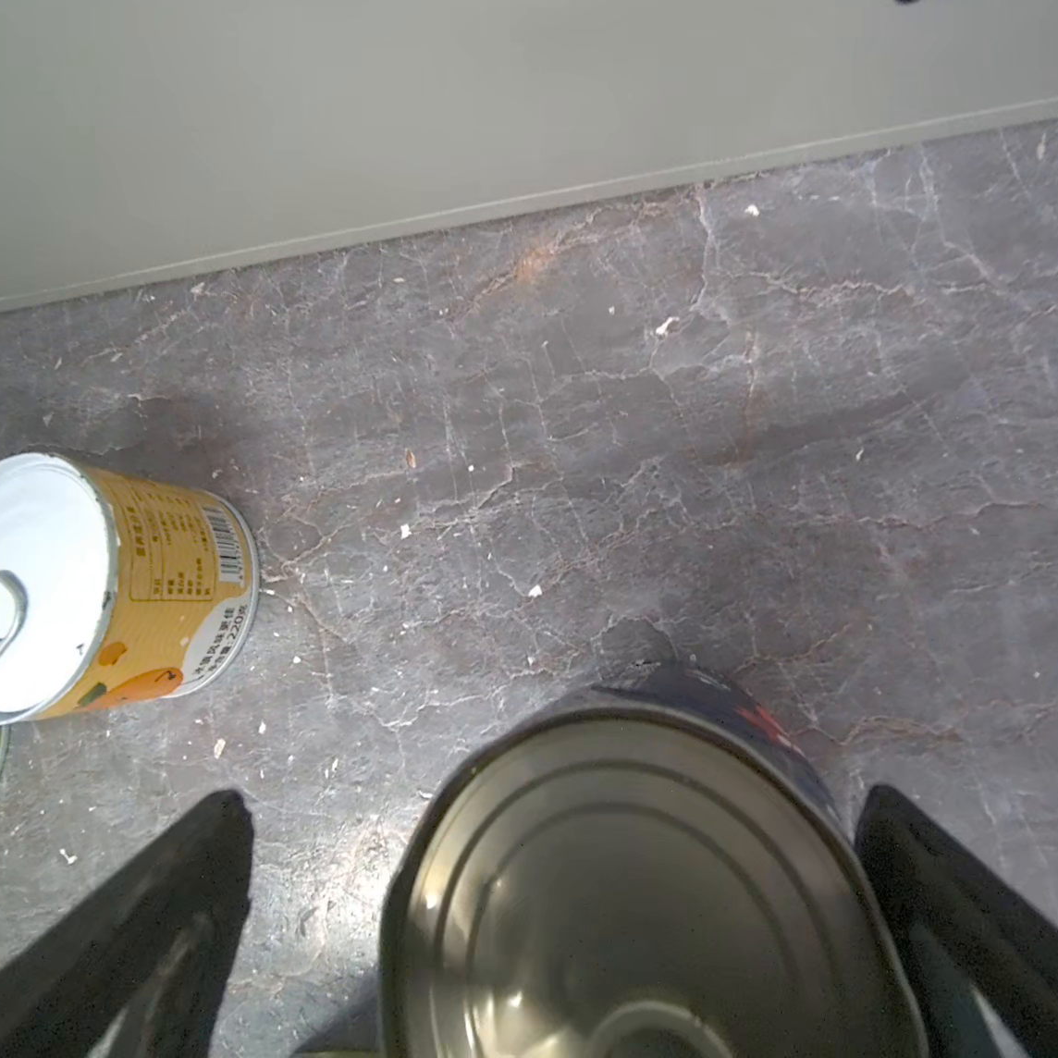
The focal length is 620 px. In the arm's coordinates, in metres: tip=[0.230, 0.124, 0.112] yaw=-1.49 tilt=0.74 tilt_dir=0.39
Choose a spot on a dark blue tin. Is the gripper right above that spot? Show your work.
Dark blue tin: at (641, 890)
Spot straight below the gripper: (546, 832)
Offset right in the image ~ 0.016 m
Offset up in the image ~ -0.003 m
Image right, in the arm's axes = (cos(yaw), sin(yaw)) = (cos(-1.49), sin(-1.49)) = (0.081, -0.997)
Image up, in the arm's axes = (-sin(yaw), cos(yaw)) = (0.997, 0.081)
Move = offset right * image right + offset up * image up = 0.016 * (0.081, -0.997) + (-0.003) * (0.997, 0.081) = (-0.002, -0.016) m
New position = tip + move = (0.230, 0.124) + (-0.002, -0.016) = (0.228, 0.108) m
Length of the move = sqrt((-0.002)**2 + (-0.016)**2) = 0.016 m
Lined up (within 0.02 m)? 0.016 < 0.02, so yes
